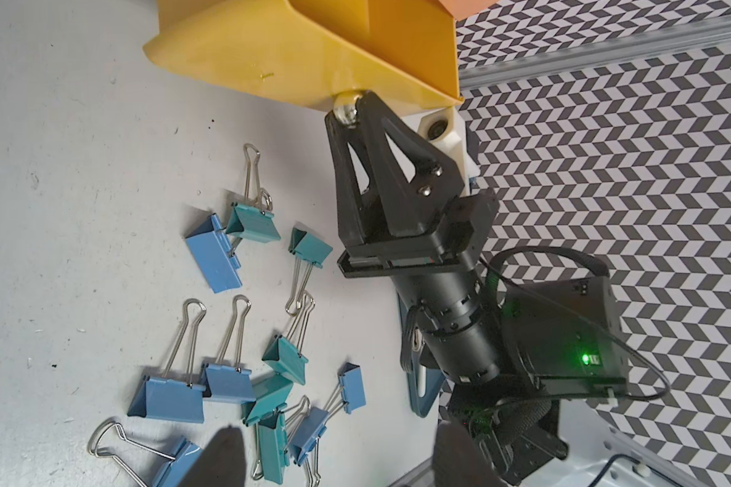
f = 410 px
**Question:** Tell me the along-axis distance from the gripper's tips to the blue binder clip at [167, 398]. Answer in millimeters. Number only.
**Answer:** 138

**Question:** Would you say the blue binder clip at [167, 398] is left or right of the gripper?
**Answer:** left

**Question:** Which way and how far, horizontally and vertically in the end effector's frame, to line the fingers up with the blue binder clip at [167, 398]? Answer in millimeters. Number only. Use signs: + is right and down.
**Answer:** [-106, 159]

